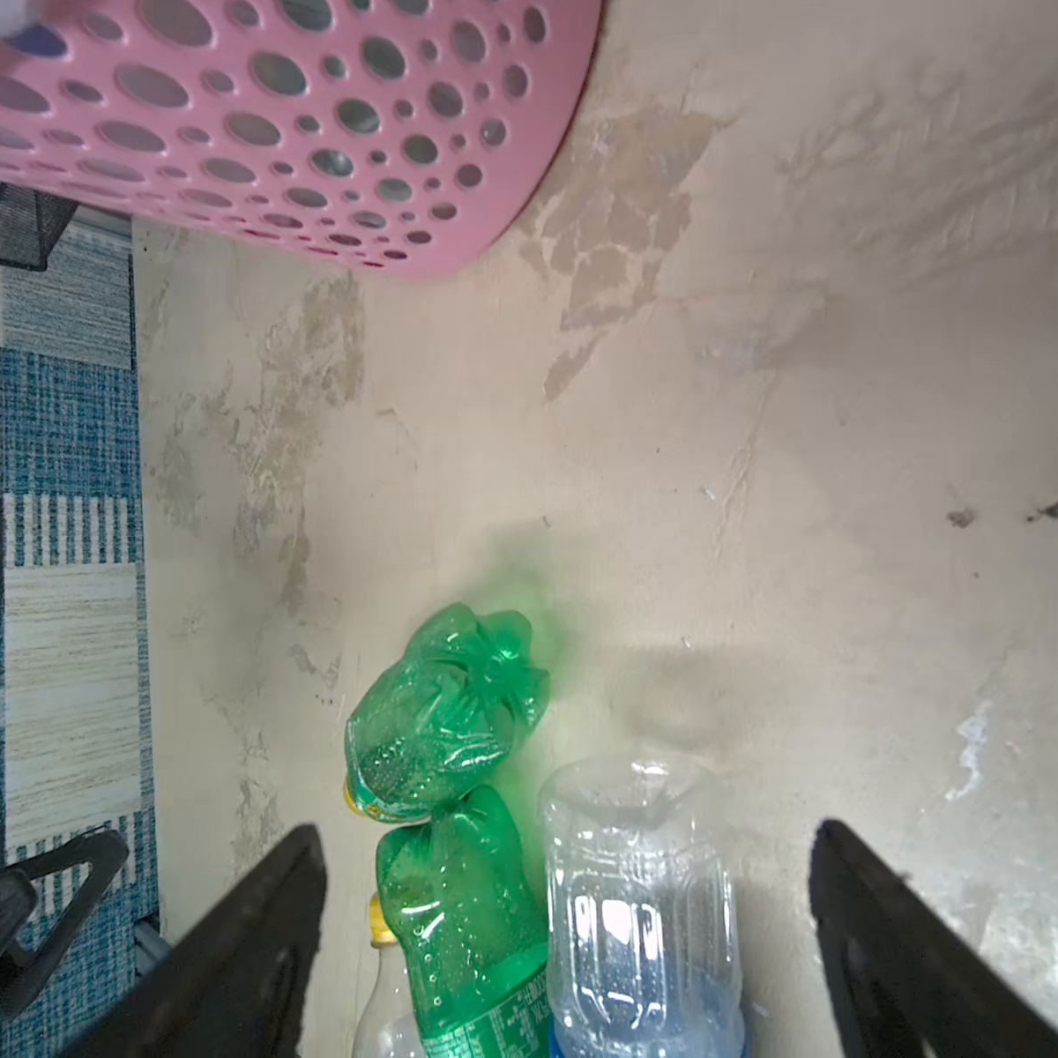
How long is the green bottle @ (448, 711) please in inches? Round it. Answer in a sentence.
Lengthwise, the green bottle @ (448, 711) comes in at around 4 inches.

